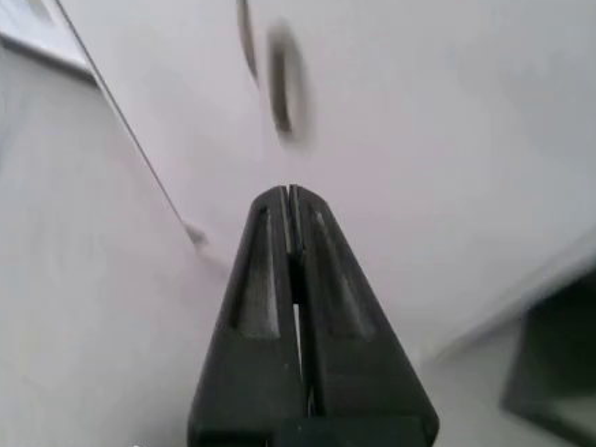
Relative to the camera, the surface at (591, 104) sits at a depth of 30.6 centimetres.
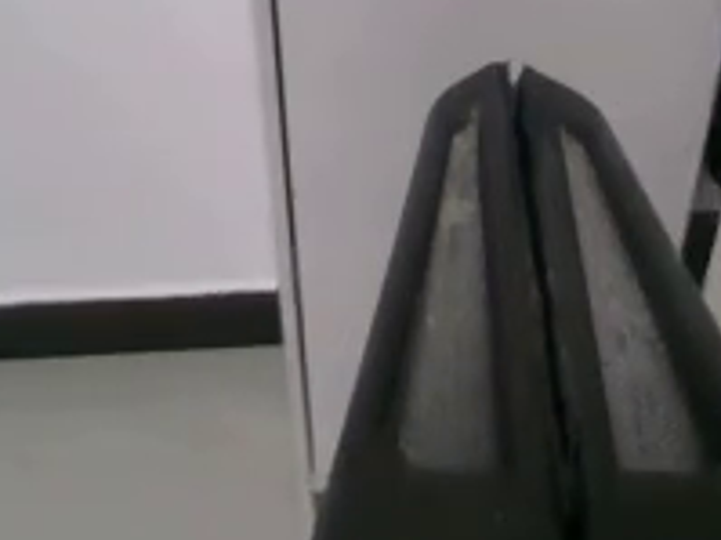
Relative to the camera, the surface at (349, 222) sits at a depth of 79.2 centimetres.
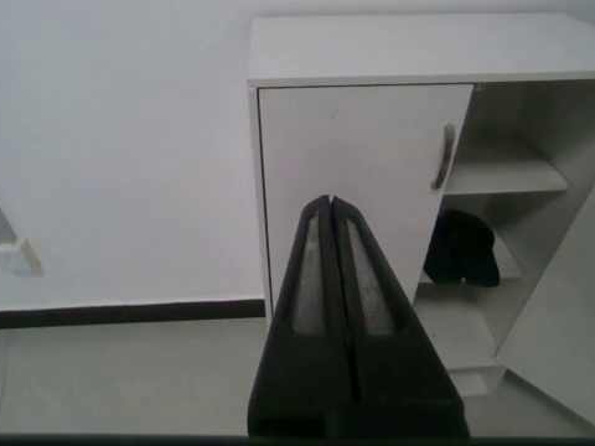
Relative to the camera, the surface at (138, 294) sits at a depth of 116.9 centimetres.
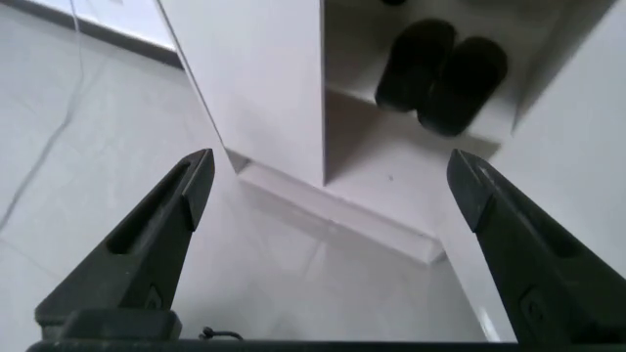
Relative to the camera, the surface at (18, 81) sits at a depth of 122.2 centimetres.
